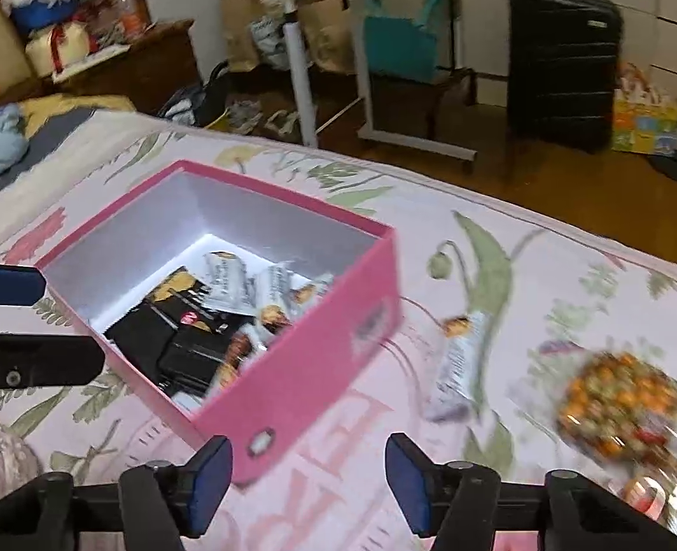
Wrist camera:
What's the range from the camera to the pink box at pixel x=314, y=344, in inches?
12.5

